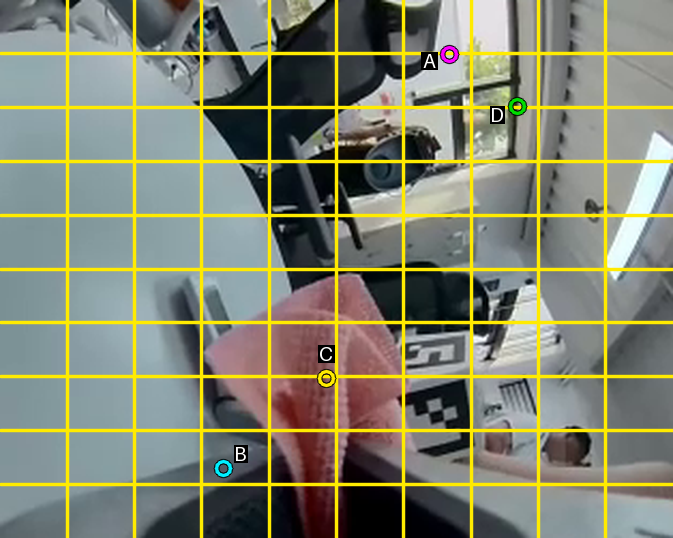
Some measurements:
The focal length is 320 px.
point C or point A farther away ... point A
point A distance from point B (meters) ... 3.63
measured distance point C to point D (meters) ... 4.04
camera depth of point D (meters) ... 3.11
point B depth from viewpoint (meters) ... 0.08
